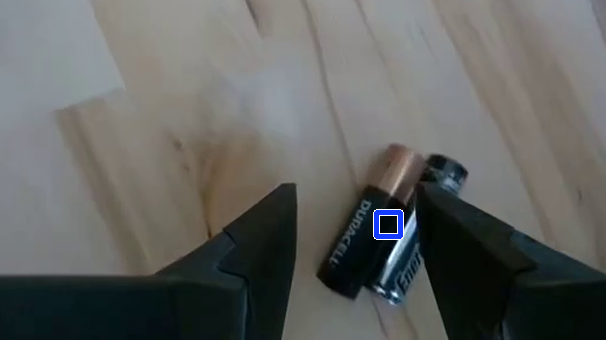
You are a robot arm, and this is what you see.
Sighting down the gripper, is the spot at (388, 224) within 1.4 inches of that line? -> yes
